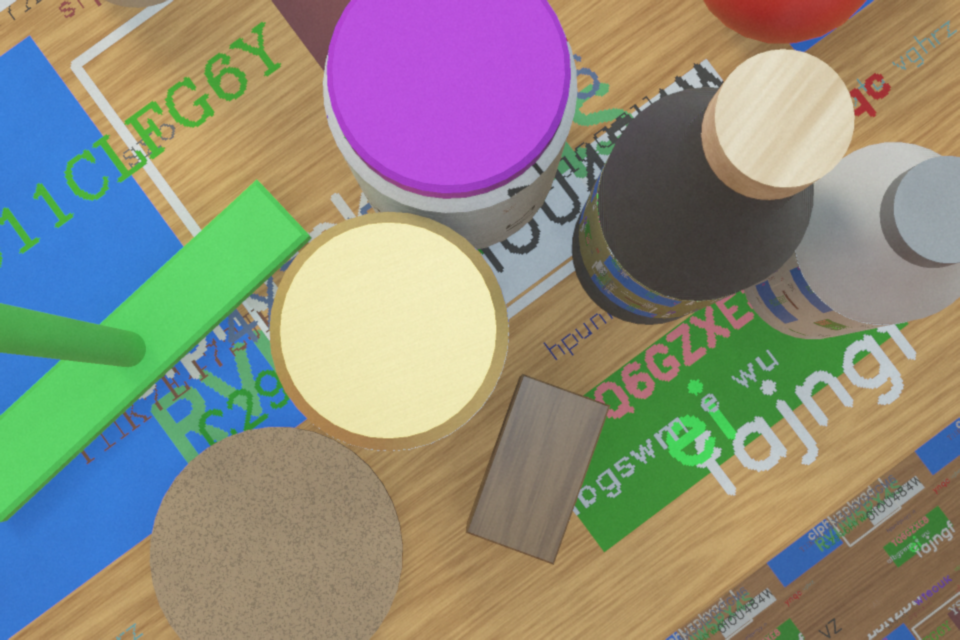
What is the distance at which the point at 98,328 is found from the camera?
1.446 ft

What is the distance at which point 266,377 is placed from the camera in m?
0.508

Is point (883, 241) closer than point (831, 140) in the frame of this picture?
No

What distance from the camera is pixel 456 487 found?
0.505 m

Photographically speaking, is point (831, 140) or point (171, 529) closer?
point (831, 140)

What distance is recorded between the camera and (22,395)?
1.632ft

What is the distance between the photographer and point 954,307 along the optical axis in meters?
0.509

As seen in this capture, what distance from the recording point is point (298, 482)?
50.1cm

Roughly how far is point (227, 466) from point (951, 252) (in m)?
0.278

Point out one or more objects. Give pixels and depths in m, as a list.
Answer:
- block [537, 468]: 0.462 m
- bottle [871, 246]: 0.383 m

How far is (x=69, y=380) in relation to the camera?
1.627 feet

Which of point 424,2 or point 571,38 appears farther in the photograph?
point 571,38

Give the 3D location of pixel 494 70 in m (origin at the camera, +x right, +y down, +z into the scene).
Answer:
(0.004, -0.074, 0.386)

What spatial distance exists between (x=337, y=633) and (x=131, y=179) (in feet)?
0.636

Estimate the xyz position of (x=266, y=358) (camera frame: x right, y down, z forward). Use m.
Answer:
(-0.083, 0.015, 0.508)

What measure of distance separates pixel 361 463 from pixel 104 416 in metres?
0.099

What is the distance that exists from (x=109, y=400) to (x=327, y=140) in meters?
0.131

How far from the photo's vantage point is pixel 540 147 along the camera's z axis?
38.6 cm
